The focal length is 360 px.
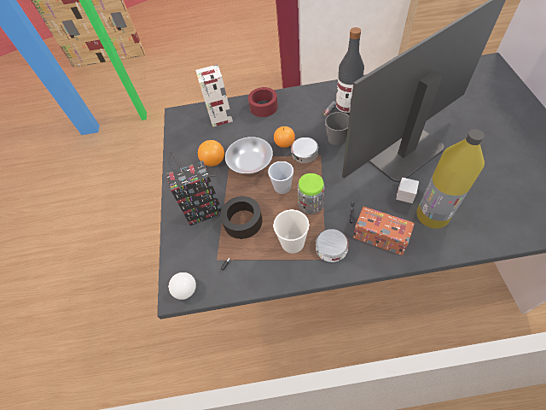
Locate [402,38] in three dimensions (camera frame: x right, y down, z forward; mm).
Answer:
(754, -973, 2093)

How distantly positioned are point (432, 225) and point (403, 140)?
0.868ft

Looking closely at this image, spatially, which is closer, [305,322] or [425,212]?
[425,212]

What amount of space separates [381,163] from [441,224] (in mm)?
255

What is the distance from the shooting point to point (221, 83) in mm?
1126

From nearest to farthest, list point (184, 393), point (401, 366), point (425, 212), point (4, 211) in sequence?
point (401, 366) → point (425, 212) → point (184, 393) → point (4, 211)

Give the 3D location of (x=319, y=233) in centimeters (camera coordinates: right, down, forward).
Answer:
(12.4, 7.6, 95.3)

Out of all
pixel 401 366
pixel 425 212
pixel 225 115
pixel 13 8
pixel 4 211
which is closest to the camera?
pixel 401 366

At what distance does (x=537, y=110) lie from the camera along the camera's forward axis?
1.169 meters

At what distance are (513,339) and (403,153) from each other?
71.4 centimetres

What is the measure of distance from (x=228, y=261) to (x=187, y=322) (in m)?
0.754

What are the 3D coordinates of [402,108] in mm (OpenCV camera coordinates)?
(334, -251, 928)

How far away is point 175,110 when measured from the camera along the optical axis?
1.322m

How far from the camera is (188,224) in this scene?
1.044 meters

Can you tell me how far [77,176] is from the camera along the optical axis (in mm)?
2095

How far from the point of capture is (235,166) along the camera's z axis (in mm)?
1132

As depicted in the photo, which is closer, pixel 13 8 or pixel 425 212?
pixel 425 212

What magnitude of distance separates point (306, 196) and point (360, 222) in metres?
0.155

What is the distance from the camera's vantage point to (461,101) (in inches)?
48.12

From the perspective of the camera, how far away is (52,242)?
1.858 meters

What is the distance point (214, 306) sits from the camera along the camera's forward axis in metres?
0.904

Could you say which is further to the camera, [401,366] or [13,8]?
[13,8]

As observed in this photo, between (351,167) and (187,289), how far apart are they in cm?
53.2
